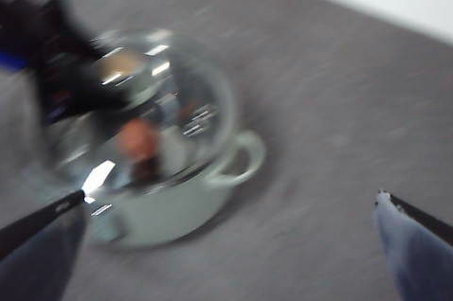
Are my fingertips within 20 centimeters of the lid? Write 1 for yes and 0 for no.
0

